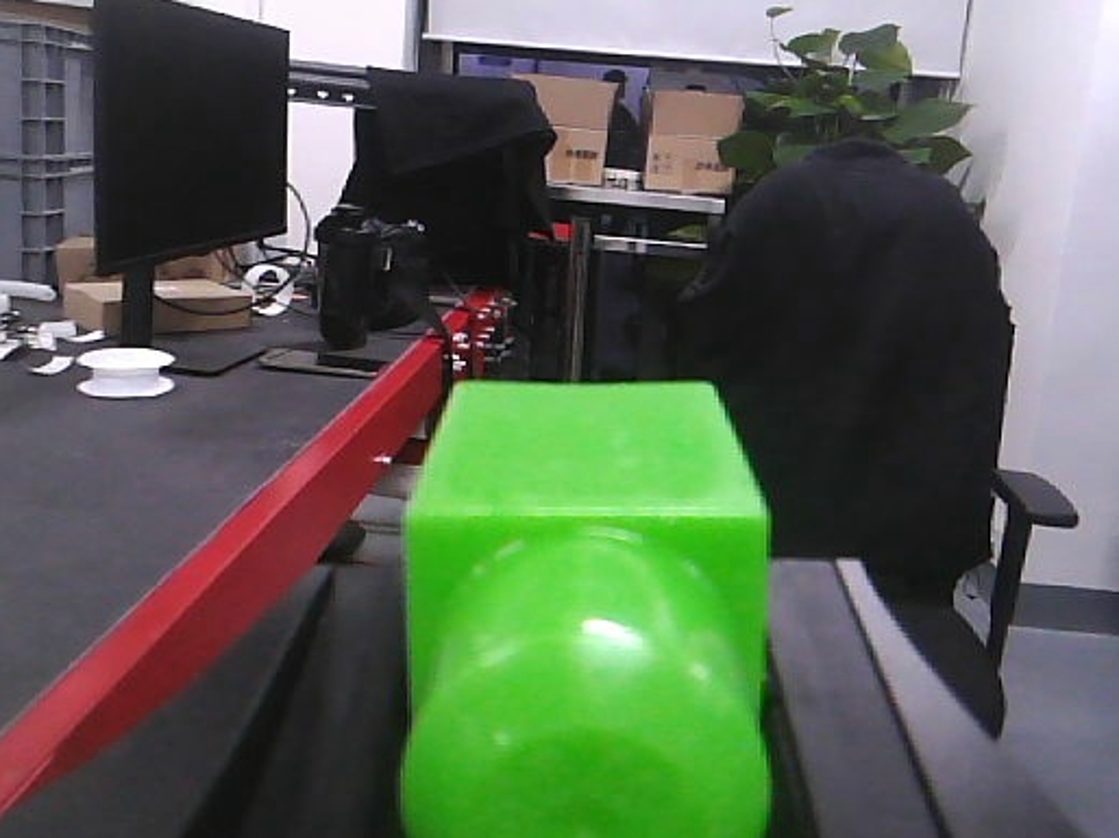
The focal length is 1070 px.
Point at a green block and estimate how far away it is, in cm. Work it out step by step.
Position in the image: (582, 508)
Endpoints: (408, 639), (767, 639)
Size in pixels = 767 - 408 = 359 px
Real size ≈ 2.8 cm
Depth = focal length * real size / size in pixels = 1070 * 2.8 / 359 = 8.3 cm
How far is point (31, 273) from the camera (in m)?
1.762
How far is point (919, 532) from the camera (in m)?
1.803
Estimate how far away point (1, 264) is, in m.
1.769
